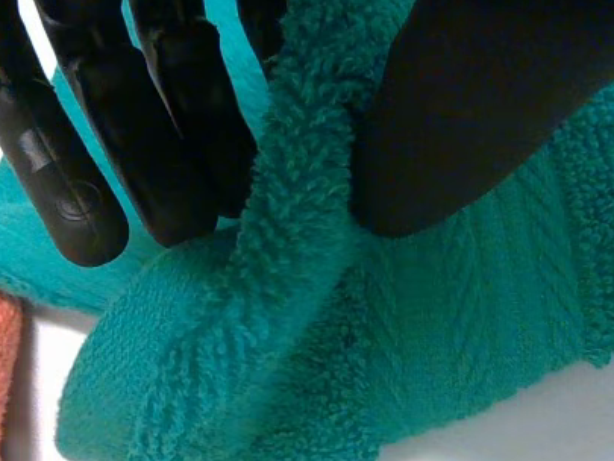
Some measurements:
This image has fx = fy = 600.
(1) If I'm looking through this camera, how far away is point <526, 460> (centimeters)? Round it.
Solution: 12
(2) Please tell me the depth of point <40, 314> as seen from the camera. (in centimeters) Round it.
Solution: 22
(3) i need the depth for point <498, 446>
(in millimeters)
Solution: 125
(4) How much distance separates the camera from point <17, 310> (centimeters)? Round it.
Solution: 22
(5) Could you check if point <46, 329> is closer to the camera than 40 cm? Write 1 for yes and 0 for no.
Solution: 1
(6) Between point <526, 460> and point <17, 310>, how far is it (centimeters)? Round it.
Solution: 19
